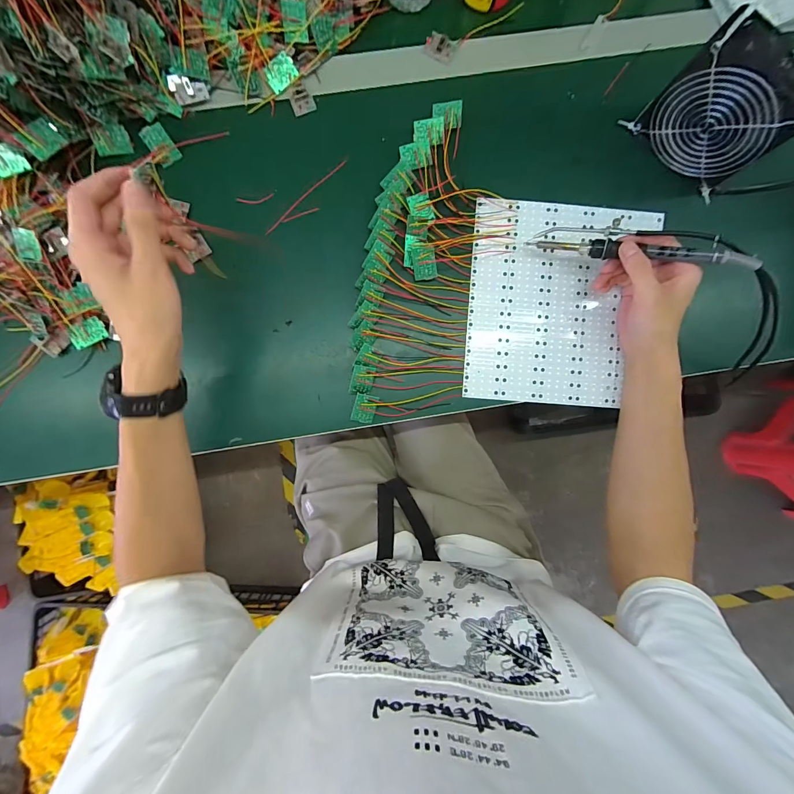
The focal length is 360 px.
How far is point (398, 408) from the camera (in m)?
0.41
